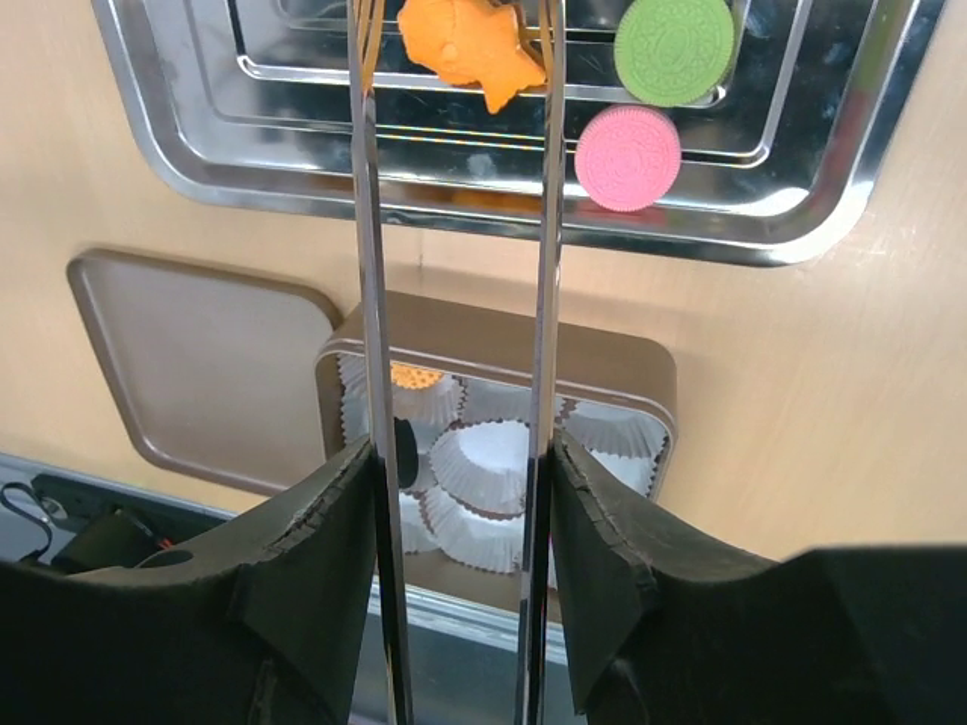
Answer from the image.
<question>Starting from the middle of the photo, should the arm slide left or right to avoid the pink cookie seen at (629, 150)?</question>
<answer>Left.</answer>
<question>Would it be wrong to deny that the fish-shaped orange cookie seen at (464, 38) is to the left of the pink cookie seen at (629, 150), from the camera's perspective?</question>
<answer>Yes.</answer>
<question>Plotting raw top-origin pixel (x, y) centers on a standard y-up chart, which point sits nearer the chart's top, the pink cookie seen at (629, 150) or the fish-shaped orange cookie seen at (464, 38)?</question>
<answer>The pink cookie.</answer>
